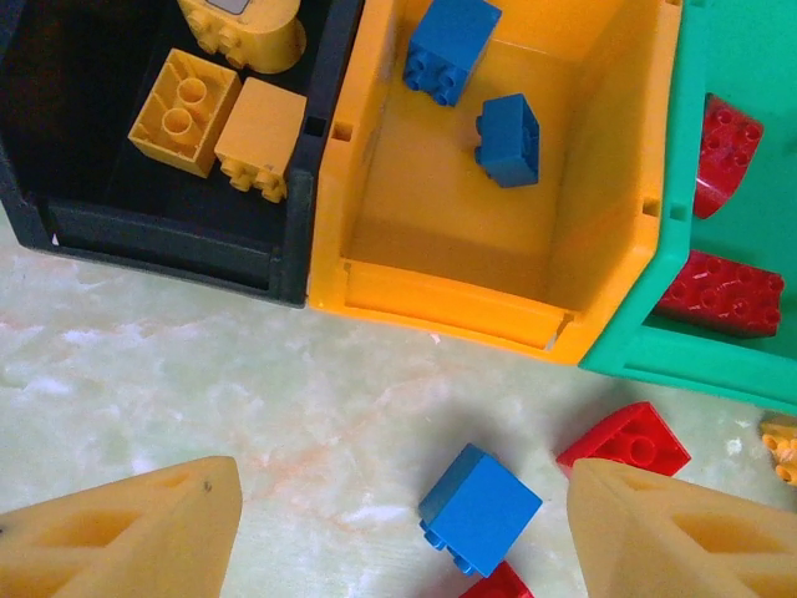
### If the camera were level and pointing due south, would the black bin at x=162, y=237 be toward the east or west?
(a) east
(b) west
(a) east

### Which side of the black bin at x=162, y=237 do I nudge, left or right, so it ends up farther from the middle of the image?
(a) right
(b) left
(a) right

